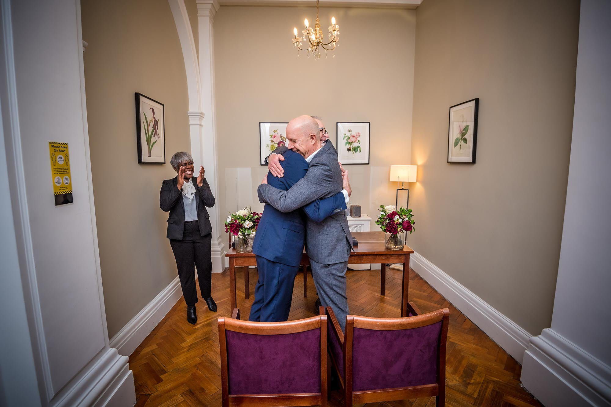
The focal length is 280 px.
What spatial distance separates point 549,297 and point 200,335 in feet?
9.95

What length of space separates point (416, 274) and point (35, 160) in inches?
176

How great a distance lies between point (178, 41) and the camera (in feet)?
12.3

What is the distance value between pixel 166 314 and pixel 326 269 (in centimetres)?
223

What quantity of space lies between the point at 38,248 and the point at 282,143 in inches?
141

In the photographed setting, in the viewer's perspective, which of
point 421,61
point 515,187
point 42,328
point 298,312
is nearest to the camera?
point 42,328

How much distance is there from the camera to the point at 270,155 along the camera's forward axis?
2.03 meters

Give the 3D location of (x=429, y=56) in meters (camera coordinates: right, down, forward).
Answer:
(1.80, -2.12, 4.07)

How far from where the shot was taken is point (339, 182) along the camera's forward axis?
6.24 ft

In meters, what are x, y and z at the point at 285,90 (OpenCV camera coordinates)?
(-0.33, -1.85, 4.59)

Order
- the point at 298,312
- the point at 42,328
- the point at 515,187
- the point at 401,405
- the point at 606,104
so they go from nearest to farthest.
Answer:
the point at 42,328 < the point at 606,104 < the point at 401,405 < the point at 515,187 < the point at 298,312

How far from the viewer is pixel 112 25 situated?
94.7 inches

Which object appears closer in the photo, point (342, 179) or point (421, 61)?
point (342, 179)

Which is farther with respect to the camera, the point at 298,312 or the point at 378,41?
the point at 378,41

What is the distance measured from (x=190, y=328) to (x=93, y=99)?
2.26 meters

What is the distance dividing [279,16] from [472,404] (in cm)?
525

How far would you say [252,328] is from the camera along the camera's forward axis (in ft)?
3.74

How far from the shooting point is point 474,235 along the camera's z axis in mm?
3076

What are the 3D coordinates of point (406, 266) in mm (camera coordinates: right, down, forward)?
(982, 615, 2738)

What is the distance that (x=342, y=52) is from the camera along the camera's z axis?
455 cm

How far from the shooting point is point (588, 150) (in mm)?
1682

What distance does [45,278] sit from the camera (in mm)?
1330

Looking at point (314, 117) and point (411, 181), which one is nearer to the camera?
point (314, 117)
